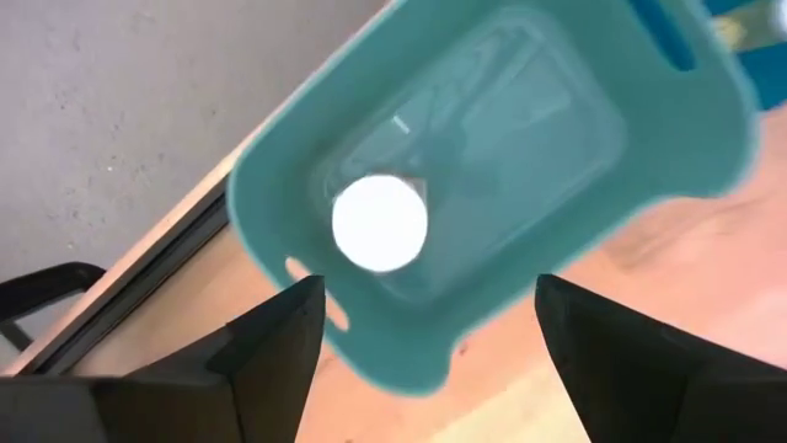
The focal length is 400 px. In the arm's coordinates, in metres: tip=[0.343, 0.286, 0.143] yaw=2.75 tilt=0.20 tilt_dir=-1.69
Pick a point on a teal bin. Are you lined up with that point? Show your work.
Teal bin: pixel (558, 108)
Where the gripper would land: (428, 240)
Offset right in the image ≈ 0.077 m
Offset up in the image ≈ 0.066 m
Image right, in the arm's axes = (cos(yaw), sin(yaw)) = (cos(2.75), sin(2.75)) = (-0.924, 0.382)
Image up, in the arm's axes = (-sin(yaw), cos(yaw)) = (-0.382, -0.924)
Move = offset right · image right + offset up · image up = 0.077 · (-0.924, 0.382) + 0.066 · (-0.382, -0.924) = (-0.096, -0.032) m
Goal = tip + move = (0.343, 0.286) + (-0.096, -0.032) = (0.247, 0.254) m
Distance to move = √((-0.096)² + (-0.032)²) = 0.101 m
Lined up (within 0.02 m)? 0.101 ≥ 0.02, so no
